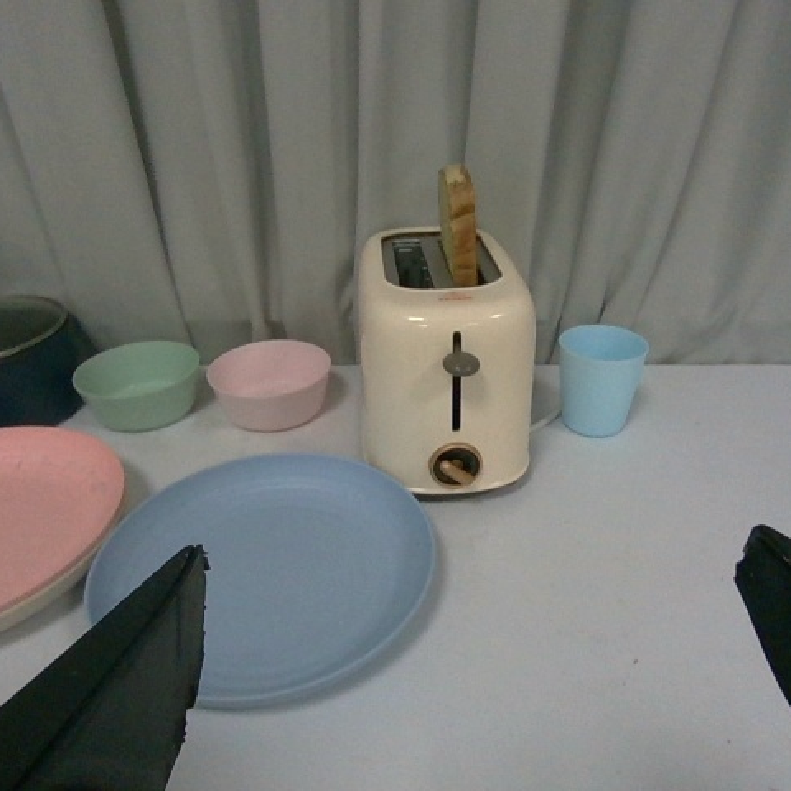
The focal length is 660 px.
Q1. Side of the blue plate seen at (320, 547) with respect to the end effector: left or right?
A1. left

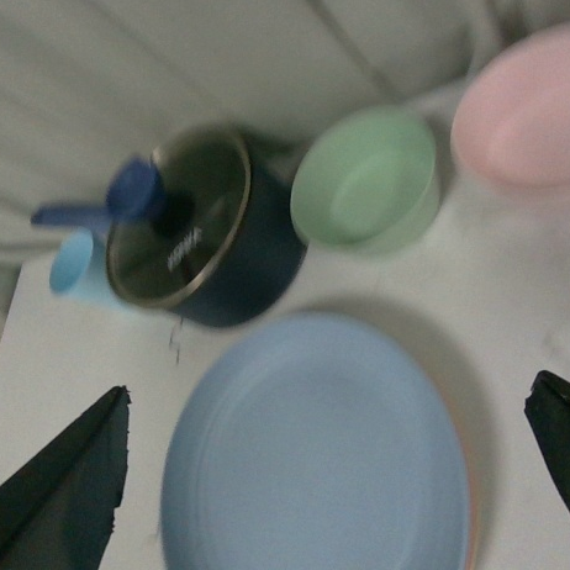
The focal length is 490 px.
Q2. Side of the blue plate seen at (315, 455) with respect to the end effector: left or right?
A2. right

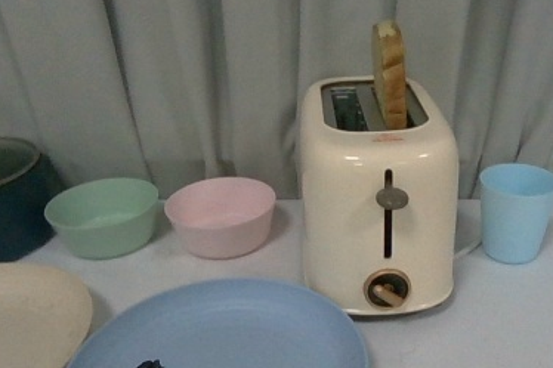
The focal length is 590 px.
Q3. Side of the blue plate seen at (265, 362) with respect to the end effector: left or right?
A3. left

